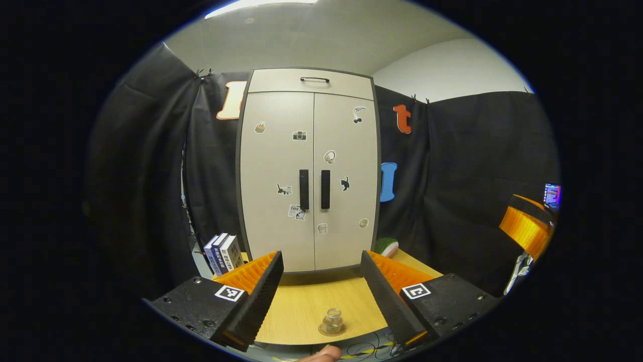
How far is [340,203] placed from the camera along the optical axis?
54.3 cm

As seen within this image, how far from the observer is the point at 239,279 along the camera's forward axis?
0.287 ft

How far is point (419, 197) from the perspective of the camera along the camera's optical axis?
3.518 feet

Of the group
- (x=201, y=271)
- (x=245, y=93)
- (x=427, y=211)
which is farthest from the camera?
(x=427, y=211)

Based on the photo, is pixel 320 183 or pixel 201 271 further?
pixel 201 271

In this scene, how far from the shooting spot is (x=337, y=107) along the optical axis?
51.3 cm

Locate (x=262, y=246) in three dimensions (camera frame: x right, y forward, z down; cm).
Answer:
(-20.7, 50.8, 25.5)

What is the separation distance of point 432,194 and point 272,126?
1187 mm

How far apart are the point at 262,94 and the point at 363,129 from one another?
395mm

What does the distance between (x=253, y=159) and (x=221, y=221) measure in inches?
23.64

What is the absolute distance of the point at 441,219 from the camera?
93.0 cm

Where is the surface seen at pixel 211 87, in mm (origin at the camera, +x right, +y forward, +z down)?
(-689, 663, -688)

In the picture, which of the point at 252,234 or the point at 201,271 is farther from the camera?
the point at 201,271

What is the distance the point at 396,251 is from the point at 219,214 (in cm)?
110.9

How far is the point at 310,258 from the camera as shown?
548 millimetres

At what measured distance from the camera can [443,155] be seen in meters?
0.90

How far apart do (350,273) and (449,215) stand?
33.01 inches

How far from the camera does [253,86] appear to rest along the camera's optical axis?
46.0 centimetres

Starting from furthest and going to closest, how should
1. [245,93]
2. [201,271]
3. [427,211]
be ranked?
[427,211]
[201,271]
[245,93]

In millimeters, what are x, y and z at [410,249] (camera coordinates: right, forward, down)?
(812, 1165, 676)

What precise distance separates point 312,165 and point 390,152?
2.257 feet

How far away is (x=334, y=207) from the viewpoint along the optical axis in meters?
0.54

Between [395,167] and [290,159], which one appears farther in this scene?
[395,167]
